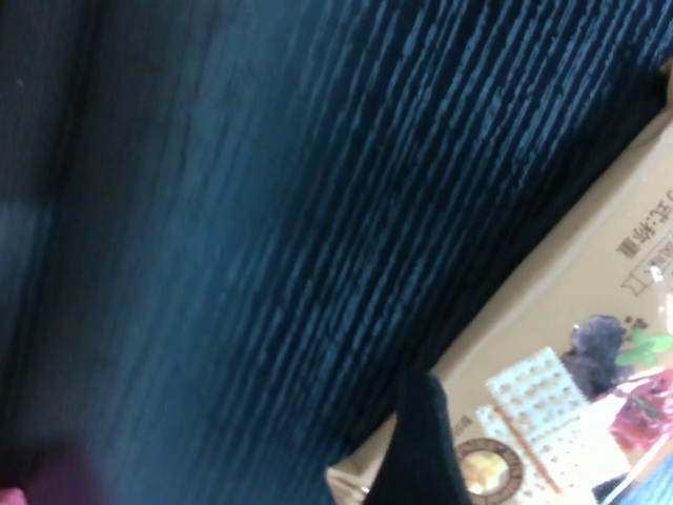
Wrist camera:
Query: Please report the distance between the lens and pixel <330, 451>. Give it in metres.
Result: 0.174 metres from the camera.
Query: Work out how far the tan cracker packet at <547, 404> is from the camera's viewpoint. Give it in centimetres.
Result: Roughly 14.2 centimetres.
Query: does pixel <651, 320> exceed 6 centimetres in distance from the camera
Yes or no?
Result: Yes
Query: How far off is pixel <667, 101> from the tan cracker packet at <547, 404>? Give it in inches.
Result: Around 2.7 inches, point to point.
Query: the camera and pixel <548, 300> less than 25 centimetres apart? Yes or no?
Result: Yes
